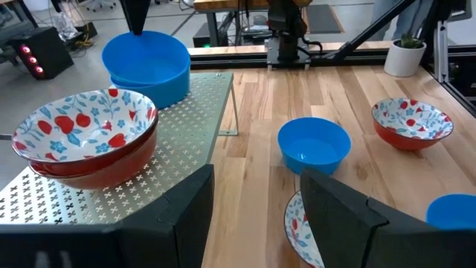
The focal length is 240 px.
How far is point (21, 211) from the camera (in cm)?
23.8
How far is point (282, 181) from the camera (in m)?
0.407
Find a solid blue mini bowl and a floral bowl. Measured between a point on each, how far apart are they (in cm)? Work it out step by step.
Solid blue mini bowl: at (313, 138), depth ≈ 46.7 cm
Floral bowl: at (79, 133), depth ≈ 26.3 cm
Offset in the image plane ≈ 31.9 cm
Depth offset = 46.7 - 26.3 = 20.4 cm
Straight-line distance = sqrt(offset in the image plane^2 + depth offset^2) = sqrt(31.9^2 + 20.4^2) = 37.9 cm
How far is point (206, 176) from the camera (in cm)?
9.0
